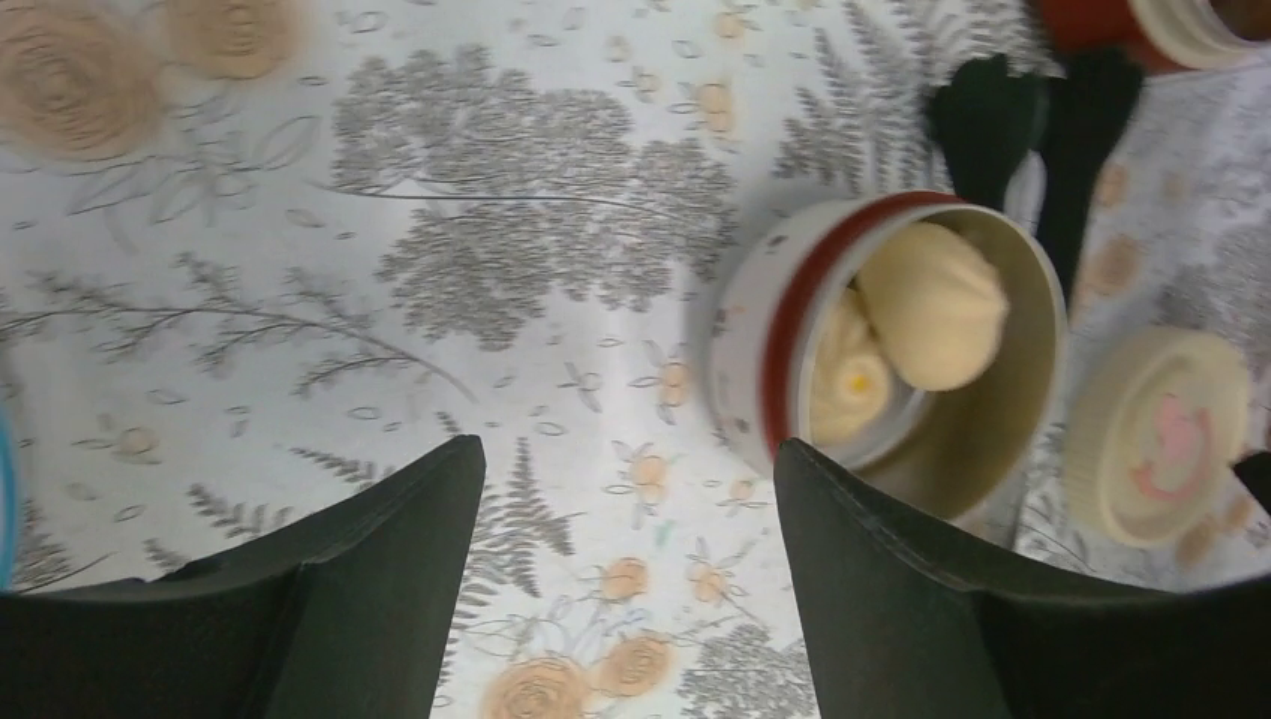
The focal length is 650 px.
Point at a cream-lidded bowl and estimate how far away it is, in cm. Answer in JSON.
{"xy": [942, 448], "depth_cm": 24.7}
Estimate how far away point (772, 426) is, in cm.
19.9
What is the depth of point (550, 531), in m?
0.23
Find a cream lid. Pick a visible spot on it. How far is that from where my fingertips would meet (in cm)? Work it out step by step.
Where the fingertips would meet: at (629, 448), depth ~ 14.9 cm
Cream lid: at (1157, 418), depth ~ 31.8 cm
Forward = object depth - fingertip depth = 31.8 - 14.9 = 16.9 cm
Right of the fingertips ~ 26.1 cm
Down from the fingertips ~ 0.7 cm
Total distance = sqrt(forward**2 + right**2 + down**2) = sqrt(16.9**2 + 26.1**2 + 0.7**2) = 31.1 cm
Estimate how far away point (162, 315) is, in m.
0.17
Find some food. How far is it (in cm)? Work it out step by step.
Pixel: (933, 295)
Edges: (886, 354), (983, 258)
Size in the image = sqrt((983 - 886)**2 + (354 - 258)**2) = 136 px
True size ~ 4.3 cm
Depth = focal length * true size / size in the image = 650 * 4.3 / 136 = 20.6 cm
